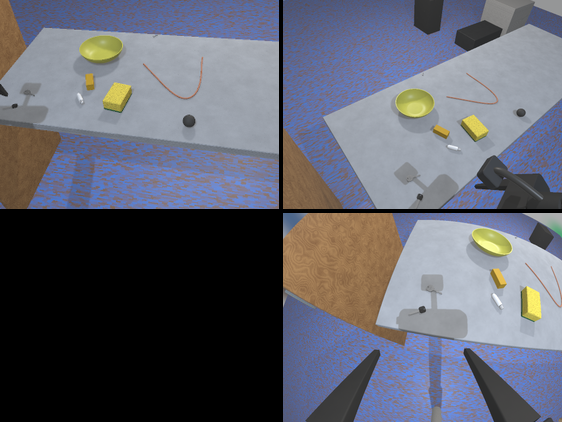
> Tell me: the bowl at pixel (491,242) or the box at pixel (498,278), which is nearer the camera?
the box
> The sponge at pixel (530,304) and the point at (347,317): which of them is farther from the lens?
the point at (347,317)
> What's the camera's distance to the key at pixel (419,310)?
13.6 inches
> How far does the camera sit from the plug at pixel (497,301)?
12.5 inches
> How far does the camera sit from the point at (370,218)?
14.4 inches
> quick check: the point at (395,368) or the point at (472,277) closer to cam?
the point at (472,277)
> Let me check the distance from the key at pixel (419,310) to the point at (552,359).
76.2 inches
